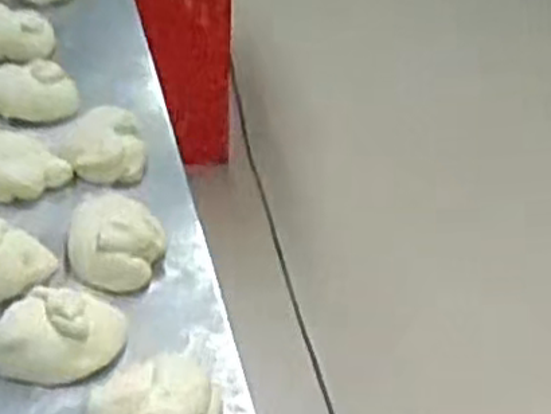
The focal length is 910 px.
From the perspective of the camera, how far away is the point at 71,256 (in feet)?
3.00

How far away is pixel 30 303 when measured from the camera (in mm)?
809

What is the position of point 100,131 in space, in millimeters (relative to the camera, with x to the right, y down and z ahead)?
(-204, -87, 1061)

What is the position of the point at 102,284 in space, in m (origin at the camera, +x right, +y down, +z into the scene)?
(-0.171, 0.077, 0.894)

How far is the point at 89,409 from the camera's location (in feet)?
2.42

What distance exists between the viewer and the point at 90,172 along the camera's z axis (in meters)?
1.03

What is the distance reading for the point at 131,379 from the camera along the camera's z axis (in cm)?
73.5

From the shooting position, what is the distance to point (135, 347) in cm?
82.0

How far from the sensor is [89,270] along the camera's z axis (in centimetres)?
90.0

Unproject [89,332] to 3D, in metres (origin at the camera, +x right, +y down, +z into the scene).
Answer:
(-0.165, 0.111, 0.797)

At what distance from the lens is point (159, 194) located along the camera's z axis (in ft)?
3.36

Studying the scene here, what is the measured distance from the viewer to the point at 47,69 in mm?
1147
